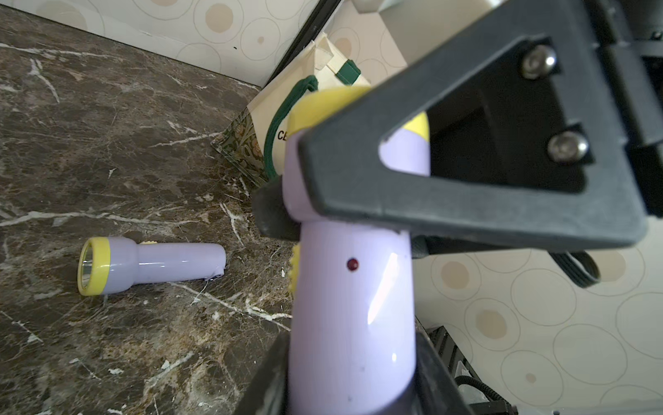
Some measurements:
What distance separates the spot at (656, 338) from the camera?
It's about 17.3in away.
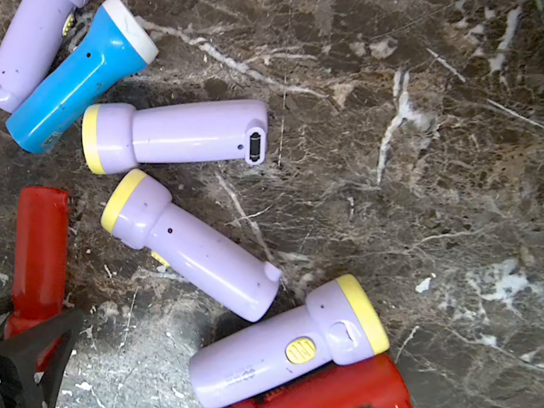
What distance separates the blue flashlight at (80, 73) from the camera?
It's about 10.0in away.
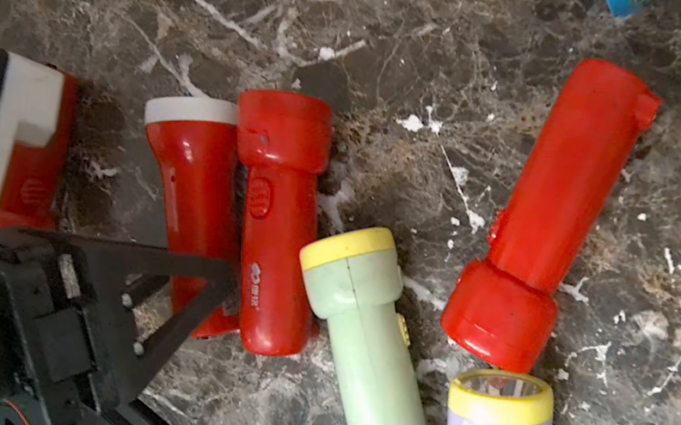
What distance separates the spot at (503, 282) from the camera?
It's about 8.8in away.
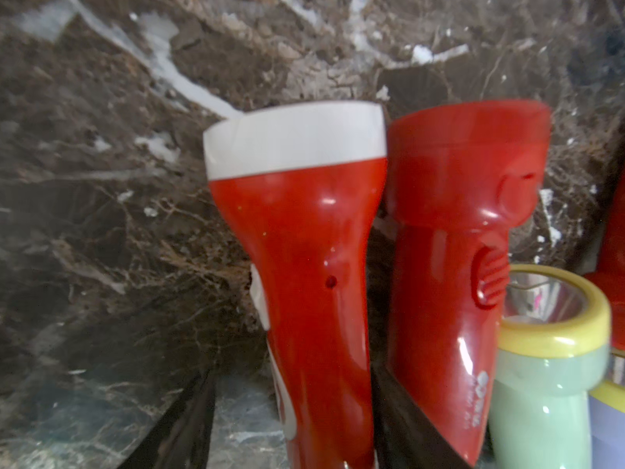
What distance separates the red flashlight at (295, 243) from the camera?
It's about 2.3in away.
